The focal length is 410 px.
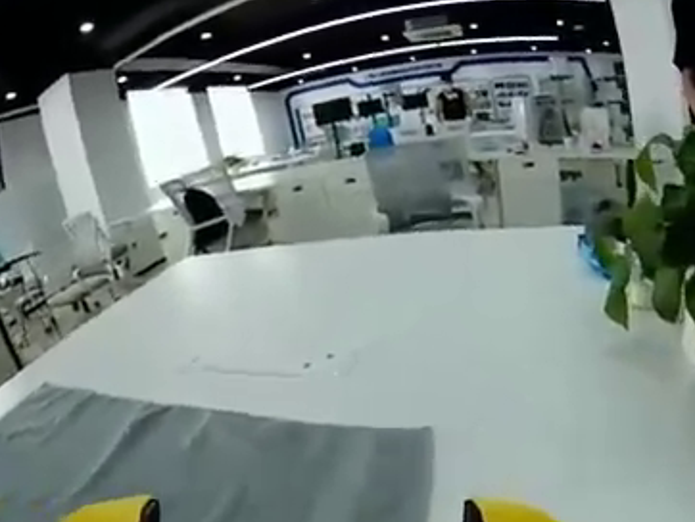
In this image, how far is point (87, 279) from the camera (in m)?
2.874

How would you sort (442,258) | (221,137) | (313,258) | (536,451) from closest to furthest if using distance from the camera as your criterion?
1. (536,451)
2. (442,258)
3. (313,258)
4. (221,137)

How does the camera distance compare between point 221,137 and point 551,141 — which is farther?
point 221,137

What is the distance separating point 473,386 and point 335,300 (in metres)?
0.343

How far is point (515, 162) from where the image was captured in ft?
7.796

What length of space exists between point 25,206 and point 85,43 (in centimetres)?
206.4

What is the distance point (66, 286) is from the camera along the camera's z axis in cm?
288.1

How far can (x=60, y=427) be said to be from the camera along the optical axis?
45.5 centimetres

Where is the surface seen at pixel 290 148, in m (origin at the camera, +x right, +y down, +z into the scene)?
(-0.844, -1.774, 6.174)

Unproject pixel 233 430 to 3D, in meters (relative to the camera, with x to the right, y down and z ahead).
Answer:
(-0.128, 0.191, 0.418)

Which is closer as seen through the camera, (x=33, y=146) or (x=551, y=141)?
(x=551, y=141)

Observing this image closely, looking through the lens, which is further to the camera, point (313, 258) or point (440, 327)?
point (313, 258)

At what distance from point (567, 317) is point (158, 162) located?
5699mm

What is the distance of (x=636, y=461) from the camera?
272 mm

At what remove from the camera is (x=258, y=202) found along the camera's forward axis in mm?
3129

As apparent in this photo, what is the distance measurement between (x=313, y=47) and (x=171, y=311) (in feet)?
19.604

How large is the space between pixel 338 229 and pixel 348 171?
41.8 centimetres

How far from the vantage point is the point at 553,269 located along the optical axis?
0.693 m

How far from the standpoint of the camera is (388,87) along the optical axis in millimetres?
5960

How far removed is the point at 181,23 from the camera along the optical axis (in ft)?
12.323

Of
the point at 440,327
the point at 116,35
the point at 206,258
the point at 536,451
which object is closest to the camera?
the point at 536,451

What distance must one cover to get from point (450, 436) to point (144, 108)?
19.770 ft

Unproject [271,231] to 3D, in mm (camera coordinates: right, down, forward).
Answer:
(-585, -239, 3147)
